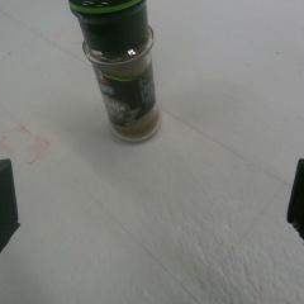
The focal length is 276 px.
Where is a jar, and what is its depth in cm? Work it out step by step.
Position in the image: (120, 70)
Opposite edges: (95, 73), (151, 56)
Size in pixels = sqrt((151 - 95)^2 + (73 - 56)^2) = 59 px
True size ≈ 3.4 cm
Depth = focal length * true size / size in pixels = 276 * 3.4 / 59 = 15.9 cm
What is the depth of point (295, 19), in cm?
27.1
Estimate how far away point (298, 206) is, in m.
0.09
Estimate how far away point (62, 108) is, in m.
0.25
